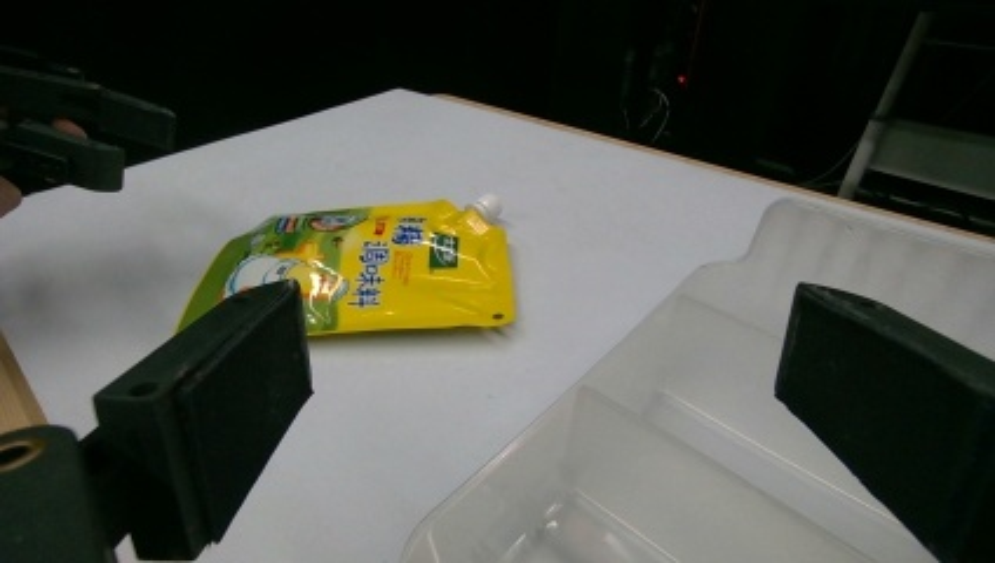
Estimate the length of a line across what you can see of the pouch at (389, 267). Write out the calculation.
Physical span ≈ 20.4 cm
Endpoints: (202, 277), (509, 261)
Apparent span = √((509 − 202)² + (277 − 261)²) = 307 px
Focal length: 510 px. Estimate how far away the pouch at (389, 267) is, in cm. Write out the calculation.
Depth = focal length × physical span ÷ apparent span = 510 × 20.4 ÷ 307 = 33.9 cm
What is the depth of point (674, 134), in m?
1.912
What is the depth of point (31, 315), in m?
0.326
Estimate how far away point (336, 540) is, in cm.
20.4
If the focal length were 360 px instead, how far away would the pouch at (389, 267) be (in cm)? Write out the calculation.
Depth = focal length × physical span ÷ apparent span = 360 × 20.4 ÷ 307 = 23.9 cm
